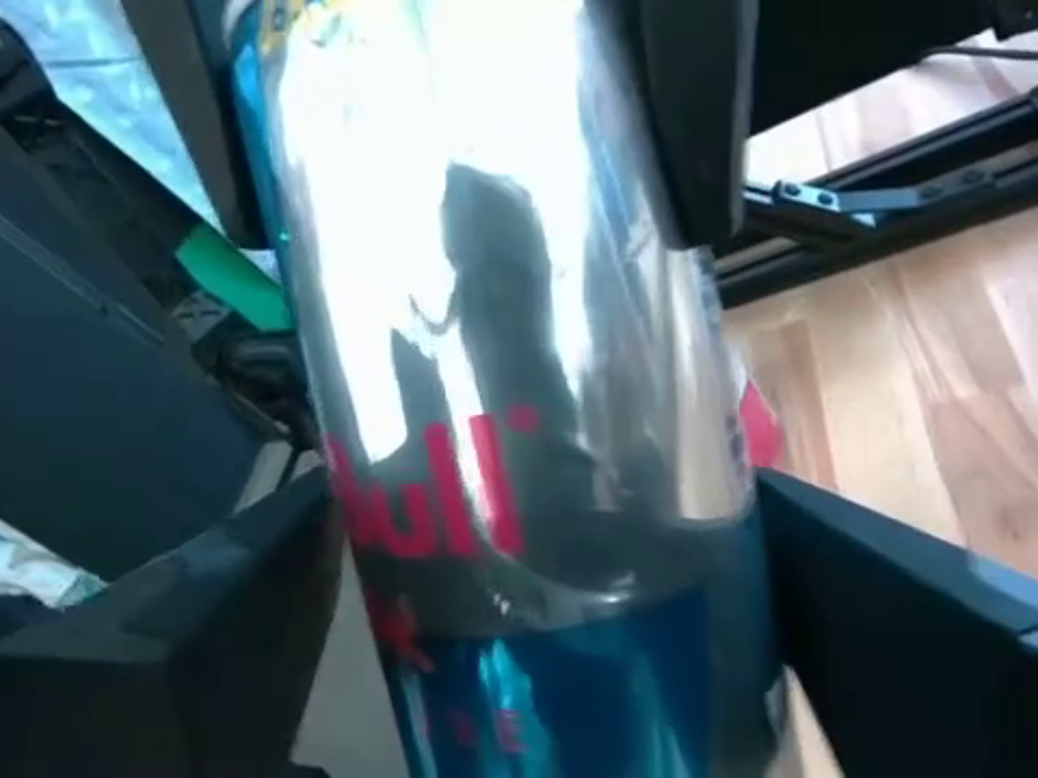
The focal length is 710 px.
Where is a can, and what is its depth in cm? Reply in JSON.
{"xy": [524, 392], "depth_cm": 6.9}
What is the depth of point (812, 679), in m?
0.089
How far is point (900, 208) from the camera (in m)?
0.396
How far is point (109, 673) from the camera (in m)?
0.051
